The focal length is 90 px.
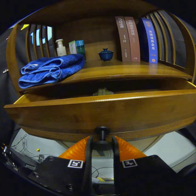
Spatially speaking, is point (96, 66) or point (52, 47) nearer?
point (96, 66)

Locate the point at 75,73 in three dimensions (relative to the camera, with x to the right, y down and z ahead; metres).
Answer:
(-0.063, -0.076, 0.230)

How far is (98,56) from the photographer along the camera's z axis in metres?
0.455

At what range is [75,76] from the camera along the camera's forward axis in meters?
0.202

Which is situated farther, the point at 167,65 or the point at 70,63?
the point at 167,65

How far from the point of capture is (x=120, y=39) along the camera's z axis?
26.3 centimetres

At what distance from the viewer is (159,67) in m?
0.208

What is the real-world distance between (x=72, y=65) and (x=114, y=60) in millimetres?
212

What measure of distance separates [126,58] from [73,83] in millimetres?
250

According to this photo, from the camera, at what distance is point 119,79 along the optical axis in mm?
170

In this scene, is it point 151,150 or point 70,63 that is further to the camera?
point 151,150

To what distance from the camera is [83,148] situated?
0.097m

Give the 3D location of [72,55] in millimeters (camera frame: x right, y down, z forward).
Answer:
(-77, -143, 226)

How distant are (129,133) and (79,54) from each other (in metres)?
0.298

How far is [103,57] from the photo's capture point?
354 mm

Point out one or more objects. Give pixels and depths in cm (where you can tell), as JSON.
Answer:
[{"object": "blue lidded cup", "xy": [105, 54], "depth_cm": 33.9}, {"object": "folded blue towel", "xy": [50, 69], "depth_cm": 15.4}, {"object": "countertop", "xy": [117, 71], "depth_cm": 19.2}, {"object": "black knob", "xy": [102, 135]}, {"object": "pump bottle", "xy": [61, 47], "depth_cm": 33.1}, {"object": "wooden drawer", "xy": [106, 109]}]

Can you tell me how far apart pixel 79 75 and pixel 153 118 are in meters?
0.182

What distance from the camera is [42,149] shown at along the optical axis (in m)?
0.771
